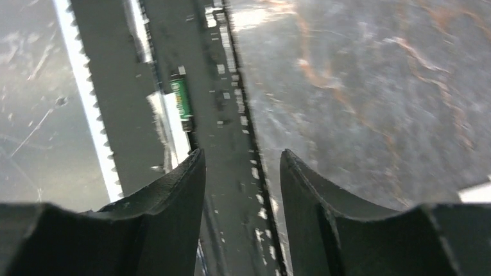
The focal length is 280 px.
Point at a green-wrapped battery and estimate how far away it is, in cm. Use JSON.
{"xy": [178, 83], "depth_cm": 20.9}
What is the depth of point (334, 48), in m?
0.192
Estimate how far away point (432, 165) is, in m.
0.193
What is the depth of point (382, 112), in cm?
19.3
